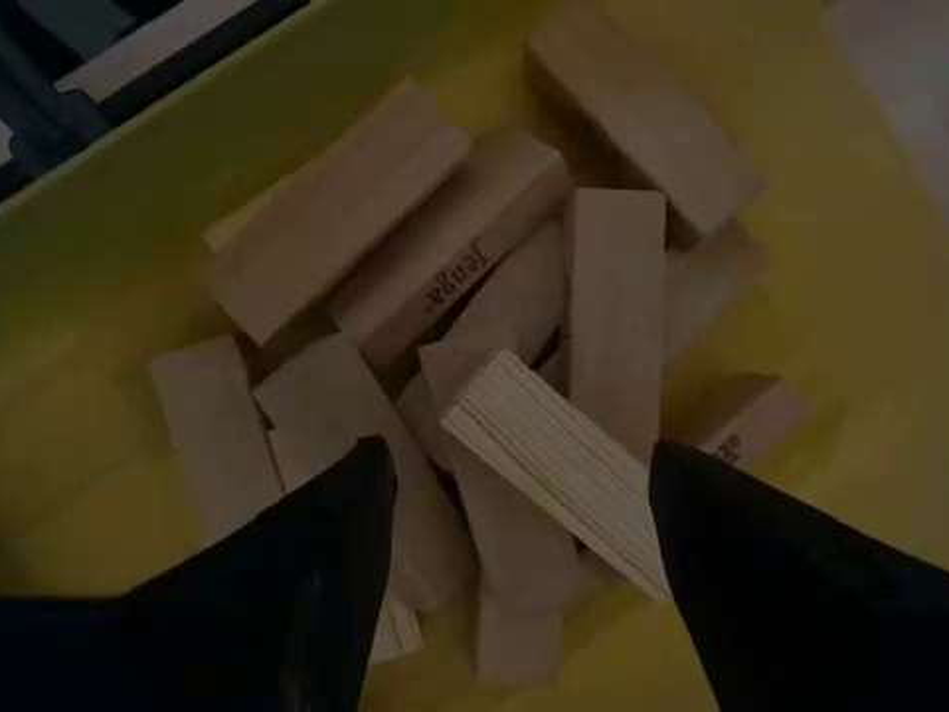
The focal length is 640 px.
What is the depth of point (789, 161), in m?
0.169
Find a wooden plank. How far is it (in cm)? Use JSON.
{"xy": [615, 220], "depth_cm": 16.6}
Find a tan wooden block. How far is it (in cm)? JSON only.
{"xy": [216, 424], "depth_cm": 17.4}
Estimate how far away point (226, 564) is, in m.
0.064
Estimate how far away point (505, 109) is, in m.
0.193
